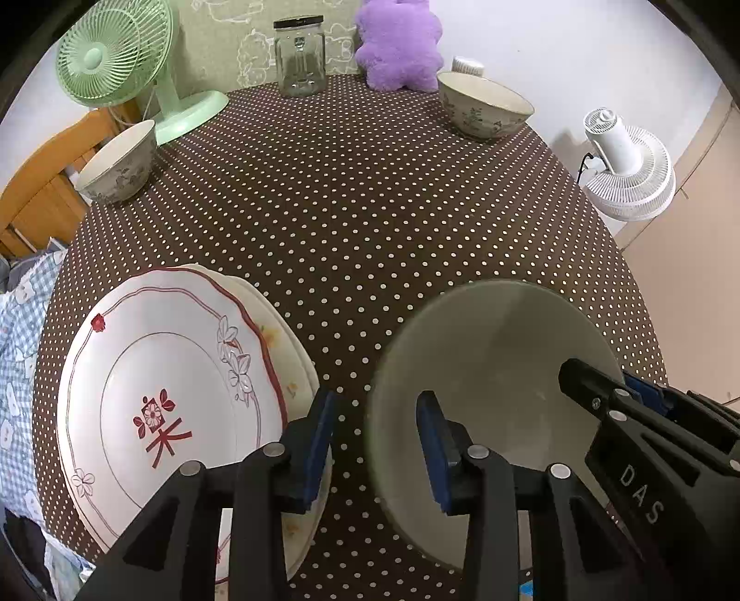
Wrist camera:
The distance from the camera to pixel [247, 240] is 0.20 m.
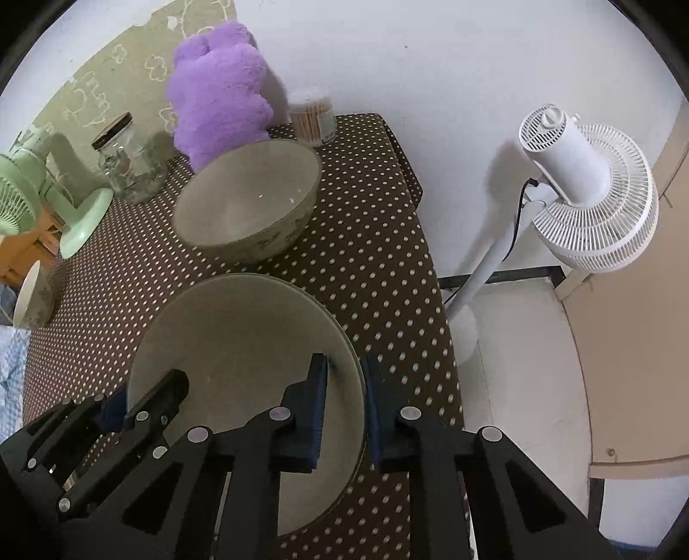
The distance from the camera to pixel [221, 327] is 0.14 m.
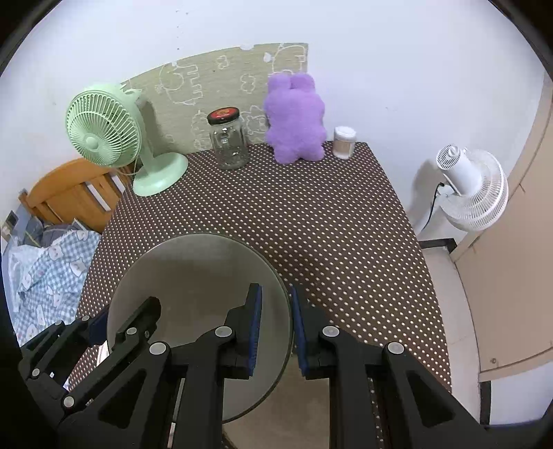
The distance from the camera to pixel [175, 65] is 0.35 m.
